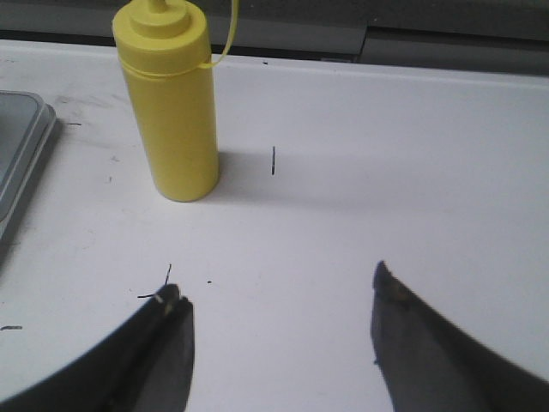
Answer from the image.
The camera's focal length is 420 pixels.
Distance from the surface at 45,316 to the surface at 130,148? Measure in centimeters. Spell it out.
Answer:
Eighteen centimetres
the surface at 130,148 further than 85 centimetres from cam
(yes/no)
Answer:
No
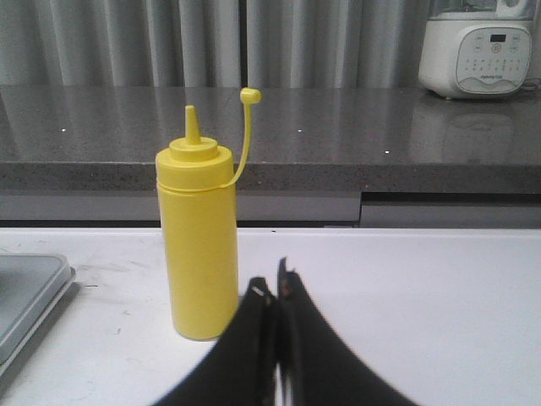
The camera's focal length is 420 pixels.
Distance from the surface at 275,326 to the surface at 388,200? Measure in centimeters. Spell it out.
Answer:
Fifty centimetres
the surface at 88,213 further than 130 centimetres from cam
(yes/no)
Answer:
No
